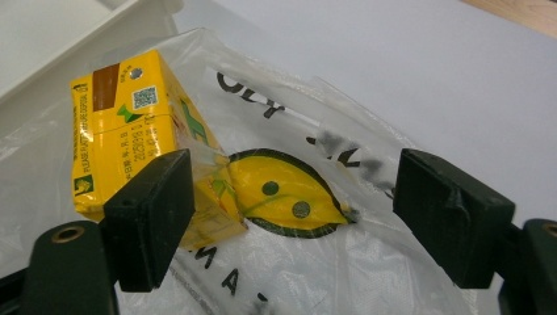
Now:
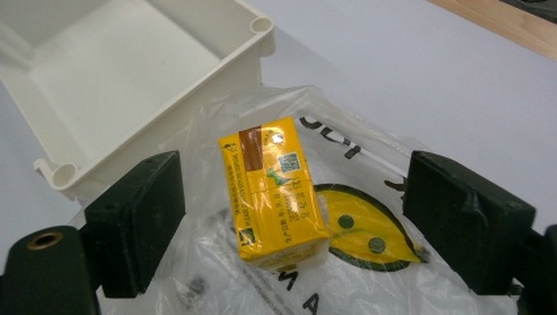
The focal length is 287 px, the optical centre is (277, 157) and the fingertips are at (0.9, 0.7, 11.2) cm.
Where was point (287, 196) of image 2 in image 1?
[136, 134]
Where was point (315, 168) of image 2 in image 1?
[238, 134]
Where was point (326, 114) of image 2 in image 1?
[226, 64]
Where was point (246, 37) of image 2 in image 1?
out of view
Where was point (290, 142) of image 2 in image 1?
[150, 76]
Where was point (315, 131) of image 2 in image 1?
[236, 95]
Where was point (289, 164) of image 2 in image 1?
[145, 99]
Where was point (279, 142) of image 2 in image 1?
[137, 77]
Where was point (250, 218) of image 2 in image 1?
[89, 163]
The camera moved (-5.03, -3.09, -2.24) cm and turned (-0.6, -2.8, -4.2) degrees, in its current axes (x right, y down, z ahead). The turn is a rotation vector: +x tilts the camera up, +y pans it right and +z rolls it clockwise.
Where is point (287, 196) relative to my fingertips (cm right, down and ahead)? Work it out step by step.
Same point in image 1: (136, 134)
Lens distortion: small
Corrected for the turn = (136, 134) rotated by (0.6, 2.8, 4.2) degrees = (155, 122)
Shift in x = 155 - 287 = -132 px
Pixels from centre = 155 - 277 = -122 px
Depth = (focal length · move right - pixels from centre · move ahead) / shift = (287 · (-5.03) - (-122) · (-2.24)) / (-132) = (-1443.61 - 273.28) / (-132) = -1716.89 / (-132) = 13.0 cm
Right of the camera = (x - centre x) · depth / focal length = (287 - 277) · 13.0 / 287 = 0.5 cm
Down from the camera = (y - centre y) · depth / focal length = (196 - 157) · 13.0 / 287 = 1.8 cm
Offset = (right, down, depth) - fingertips = (0.5, 1.8, 13.0) - (0.9, 0.7, 11.2) = (-0.4, 1.1, 1.8) cm
Is that point where the fingertips would close? maybe
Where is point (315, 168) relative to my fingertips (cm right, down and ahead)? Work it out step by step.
Same point in image 1: (238, 134)
Lens distortion: small
Corrected for the turn = (238, 134) rotated by (0.6, 2.8, 4.2) degrees = (254, 129)
Shift in x = 254 - 315 = -61 px
Pixels from centre = 254 - 277 = -23 px
Depth = (focal length · move right - pixels from centre · move ahead) / shift = (287 · (-5.03) - (-23) · (-2.24)) / (-61) = (-1443.61 - 51.52) / (-61) = -1495.13 / (-61) = 24.5 cm
Right of the camera = (x - centre x) · depth / focal length = (315 - 277) · 24.5 / 287 = 3.2 cm
Down from the camera = (y - centre y) · depth / focal length = (168 - 157) · 24.5 / 287 = 0.9 cm
Offset = (right, down, depth) - fingertips = (3.2, 0.9, 24.5) - (0.9, 0.7, 11.2) = (2.3, 0.2, 13.3) cm
Is that point where the fingertips would close? no
